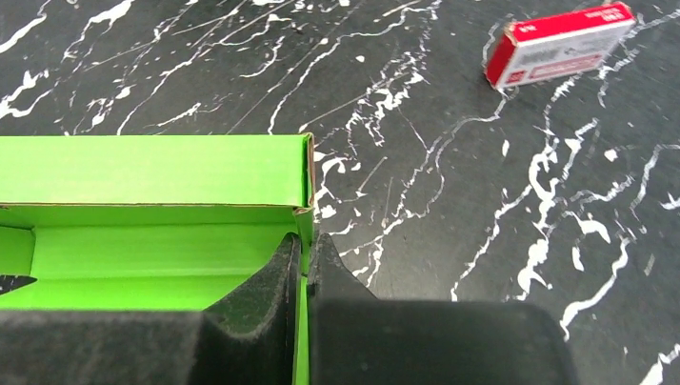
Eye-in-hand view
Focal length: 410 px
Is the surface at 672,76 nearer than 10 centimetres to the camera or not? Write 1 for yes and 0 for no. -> 0
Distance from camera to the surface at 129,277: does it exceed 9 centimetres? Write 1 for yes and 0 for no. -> 1
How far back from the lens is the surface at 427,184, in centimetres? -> 23 centimetres
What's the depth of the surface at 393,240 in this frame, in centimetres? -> 21 centimetres
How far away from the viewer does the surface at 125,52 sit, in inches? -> 10 inches
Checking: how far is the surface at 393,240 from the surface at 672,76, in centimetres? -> 21 centimetres
